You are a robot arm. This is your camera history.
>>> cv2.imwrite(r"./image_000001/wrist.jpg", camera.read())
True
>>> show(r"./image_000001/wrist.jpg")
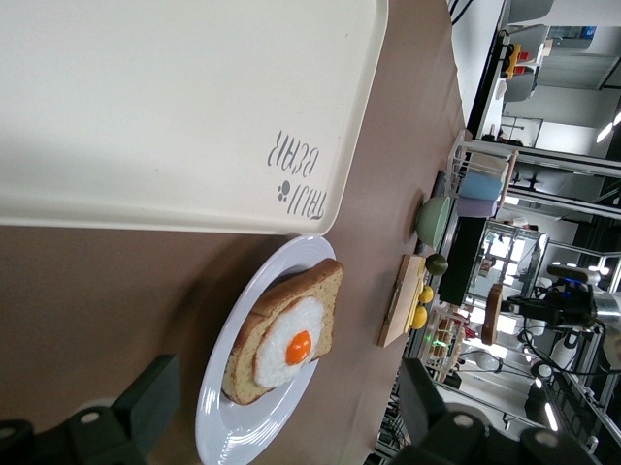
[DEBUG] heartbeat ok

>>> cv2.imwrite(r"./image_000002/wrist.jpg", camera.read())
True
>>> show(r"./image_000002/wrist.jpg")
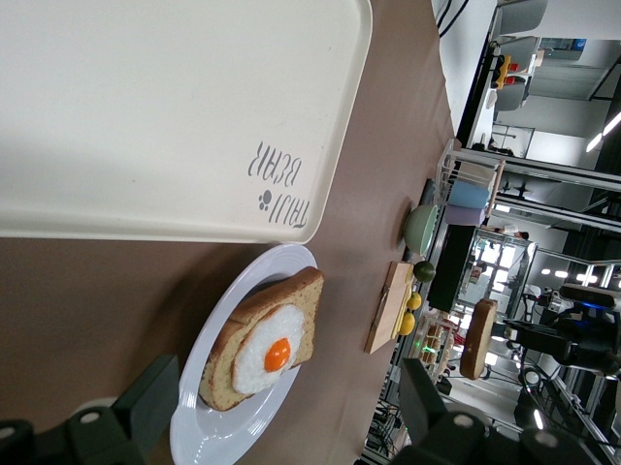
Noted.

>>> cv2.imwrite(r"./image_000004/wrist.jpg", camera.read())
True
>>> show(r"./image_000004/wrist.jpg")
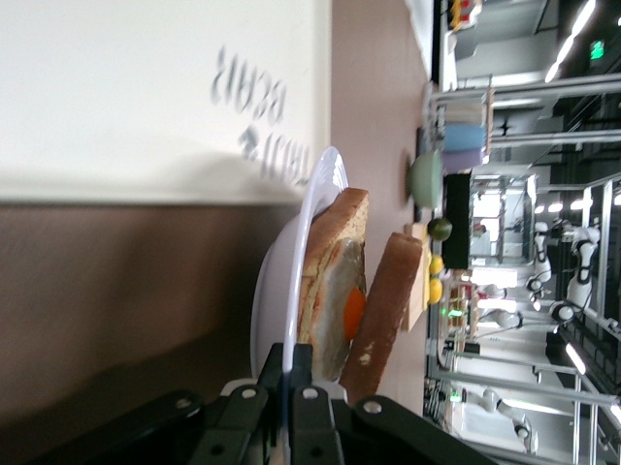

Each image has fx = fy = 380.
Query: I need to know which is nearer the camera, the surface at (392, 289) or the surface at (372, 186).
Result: surface at (392, 289)
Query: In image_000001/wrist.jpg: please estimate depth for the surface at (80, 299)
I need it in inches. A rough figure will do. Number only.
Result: 7
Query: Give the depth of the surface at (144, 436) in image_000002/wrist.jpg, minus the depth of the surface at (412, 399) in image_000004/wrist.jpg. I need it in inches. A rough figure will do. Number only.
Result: -36
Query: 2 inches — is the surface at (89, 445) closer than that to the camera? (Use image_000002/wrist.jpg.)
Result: No.
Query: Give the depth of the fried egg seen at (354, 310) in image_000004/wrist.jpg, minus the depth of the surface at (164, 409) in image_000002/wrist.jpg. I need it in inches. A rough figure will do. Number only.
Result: 2
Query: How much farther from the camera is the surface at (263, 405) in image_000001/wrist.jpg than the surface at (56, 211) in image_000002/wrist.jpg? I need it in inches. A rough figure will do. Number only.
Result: 7
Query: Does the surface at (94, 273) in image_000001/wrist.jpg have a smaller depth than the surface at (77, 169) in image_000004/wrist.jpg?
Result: No.
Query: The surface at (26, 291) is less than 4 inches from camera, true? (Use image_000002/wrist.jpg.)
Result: No.
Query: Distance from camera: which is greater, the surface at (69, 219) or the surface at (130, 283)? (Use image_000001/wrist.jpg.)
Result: surface at (130, 283)
